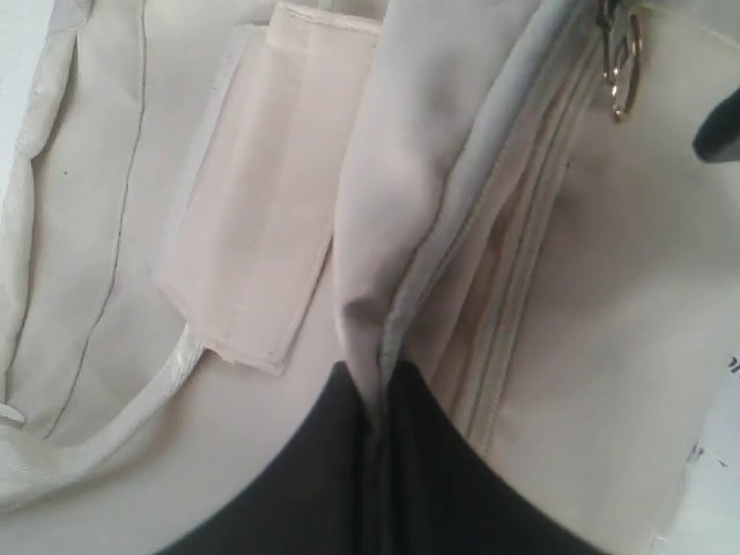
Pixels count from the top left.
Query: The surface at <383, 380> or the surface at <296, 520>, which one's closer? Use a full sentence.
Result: When the surface at <296, 520> and the surface at <383, 380> are compared by distance to the camera, the closer is the surface at <296, 520>.
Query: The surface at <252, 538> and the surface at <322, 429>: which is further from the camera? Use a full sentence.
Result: In this photo, of the surface at <252, 538> and the surface at <322, 429>, the more distant one is the surface at <322, 429>.
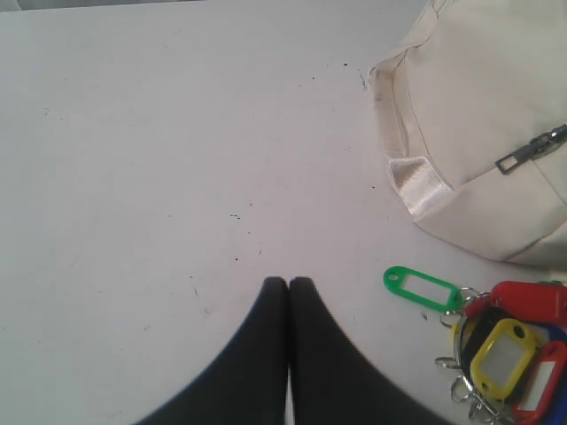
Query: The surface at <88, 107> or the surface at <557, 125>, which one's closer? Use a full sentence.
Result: When the surface at <557, 125> and the surface at <88, 107> are compared by distance to the camera, the closer is the surface at <557, 125>.
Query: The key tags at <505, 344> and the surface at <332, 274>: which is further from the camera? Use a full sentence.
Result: In this photo, of the key tags at <505, 344> and the surface at <332, 274>, the more distant one is the surface at <332, 274>.
